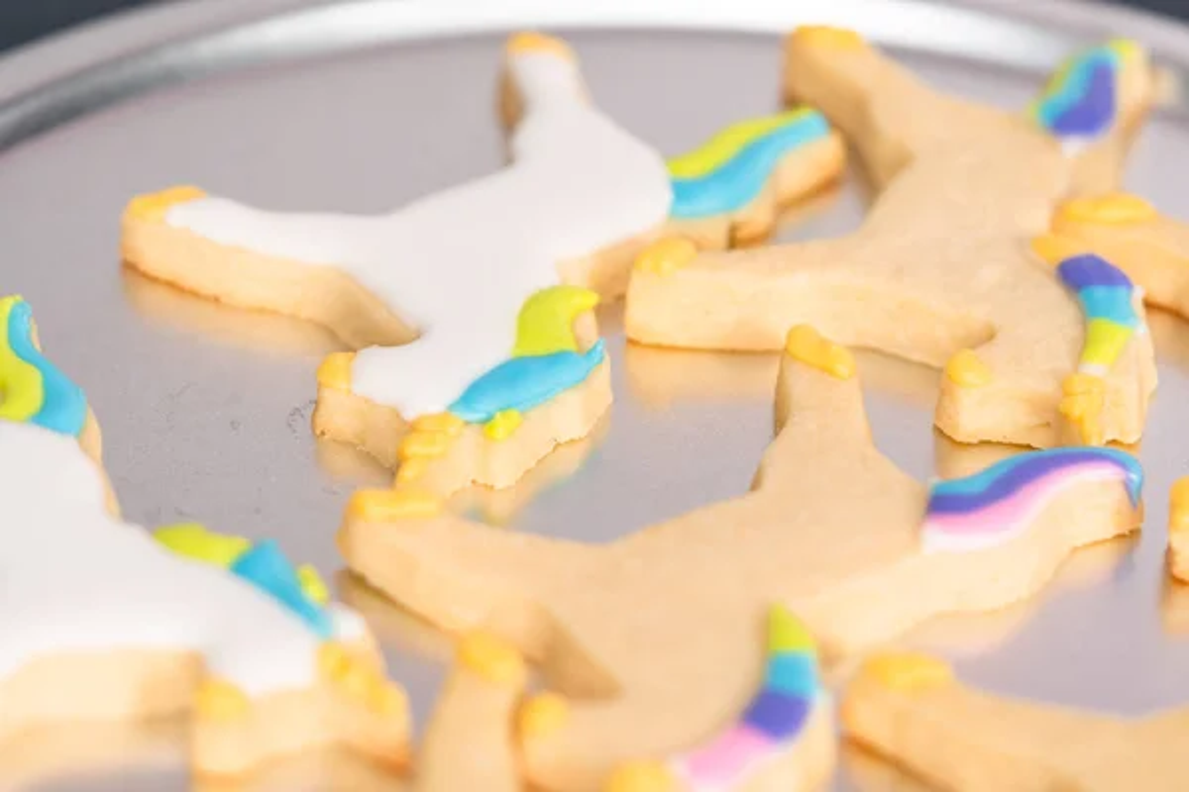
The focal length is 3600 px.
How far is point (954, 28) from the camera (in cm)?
54.4
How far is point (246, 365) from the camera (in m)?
0.462
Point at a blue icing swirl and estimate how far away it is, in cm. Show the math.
Location: (526, 383)
Opposite edges: (450, 410), (605, 353)
Apparent span = sqrt((605 - 450)^2 + (410 - 353)^2) = 165 px
Actual span ≈ 2.0 cm
Distance = focal length * actual span / apparent span = 3600 * 2.0 / 165 = 43.6 cm
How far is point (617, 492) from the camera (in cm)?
44.0
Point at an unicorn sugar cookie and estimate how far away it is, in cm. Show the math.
Location: (480, 272)
Opposite edges: (135, 266), (843, 159)
Apparent span = sqrt((843 - 135)^2 + (266 - 159)^2) = 716 px
Actual span ≈ 9.3 cm
Distance = focal length * actual span / apparent span = 3600 * 9.3 / 716 = 46.8 cm
